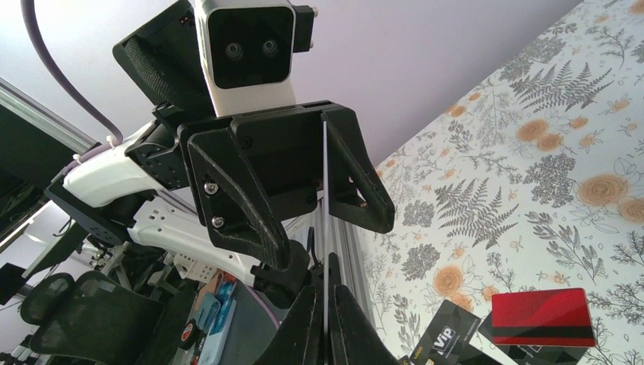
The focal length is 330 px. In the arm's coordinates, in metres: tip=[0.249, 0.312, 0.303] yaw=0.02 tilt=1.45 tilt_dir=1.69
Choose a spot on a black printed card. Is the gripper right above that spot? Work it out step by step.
Black printed card: pixel (449, 334)
Spot straight below the gripper: below the image
Error right in the image ≈ -0.081 m
Error up in the image ≈ 0.154 m
Image right, in the arm's axes = (cos(yaw), sin(yaw)) = (cos(0.02), sin(0.02)) = (1.000, 0.020)
Image up, in the arm's axes = (-sin(yaw), cos(yaw)) = (-0.020, 1.000)
Move = error right * image right + error up * image up = -0.081 * (1.000, 0.020) + 0.154 * (-0.020, 1.000) = (-0.084, 0.152) m
Goal = tip + move = (0.249, 0.312) + (-0.084, 0.152) = (0.165, 0.464) m
Distance to move = sqrt((-0.084)^2 + 0.152^2) = 0.174 m
Lined up (within 0.02 m)? 0.174 >= 0.02, so no
